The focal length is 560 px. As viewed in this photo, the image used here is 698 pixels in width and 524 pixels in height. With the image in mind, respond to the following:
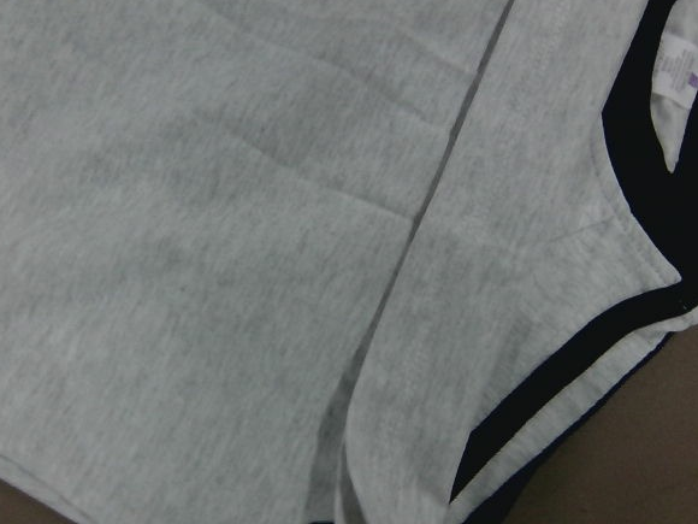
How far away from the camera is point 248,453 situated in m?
0.194

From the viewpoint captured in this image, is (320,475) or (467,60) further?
(467,60)

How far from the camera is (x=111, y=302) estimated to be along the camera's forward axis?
200 mm

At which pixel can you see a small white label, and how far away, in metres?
(674, 68), 0.216 metres

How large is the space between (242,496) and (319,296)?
7.3 cm

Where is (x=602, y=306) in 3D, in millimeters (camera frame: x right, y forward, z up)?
(94, 205, -16)

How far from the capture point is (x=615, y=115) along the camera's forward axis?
0.702 ft

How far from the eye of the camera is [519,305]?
8.03 inches

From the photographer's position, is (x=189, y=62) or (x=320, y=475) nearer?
(x=320, y=475)

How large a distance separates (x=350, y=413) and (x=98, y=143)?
5.35 inches

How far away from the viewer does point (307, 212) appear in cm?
20.7

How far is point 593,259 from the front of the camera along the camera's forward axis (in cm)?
20.7

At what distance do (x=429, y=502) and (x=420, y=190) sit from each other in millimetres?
110

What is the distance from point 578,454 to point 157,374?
0.501ft

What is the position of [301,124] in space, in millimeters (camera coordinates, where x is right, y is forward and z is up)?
(-18, 212, 52)

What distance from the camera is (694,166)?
21.2 cm

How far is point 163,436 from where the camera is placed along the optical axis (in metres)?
0.194
